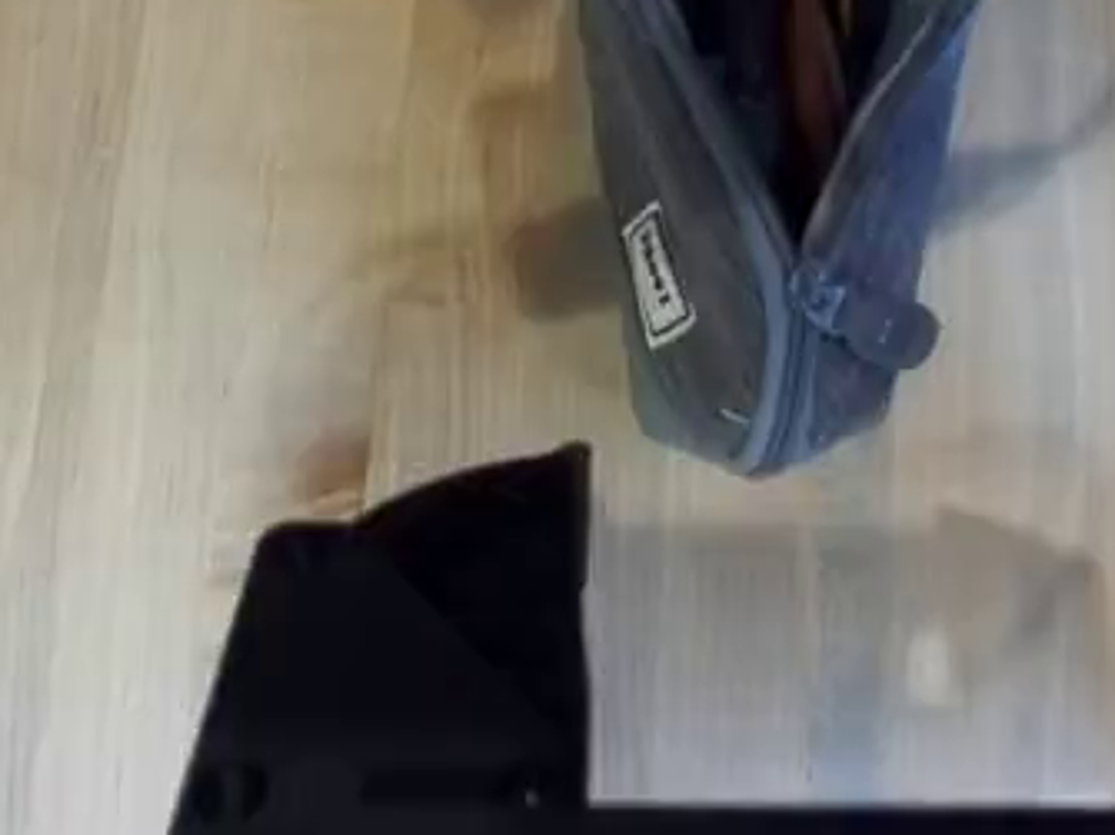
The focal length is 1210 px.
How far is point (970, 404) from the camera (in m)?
0.368
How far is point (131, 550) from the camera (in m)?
0.374
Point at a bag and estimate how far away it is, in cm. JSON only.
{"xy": [780, 321], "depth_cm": 29.8}
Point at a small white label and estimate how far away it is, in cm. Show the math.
Location: (660, 301)
Edge pixels: (642, 213), (672, 336)
Span in pixels = sqrt((672 - 642)^2 + (336 - 213)^2) = 127 px
Physical span: about 3.5 cm
Distance from the camera = focal length * physical span / span in pixels = 1210 * 3.5 / 127 = 33.3 cm
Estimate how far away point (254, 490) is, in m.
0.375
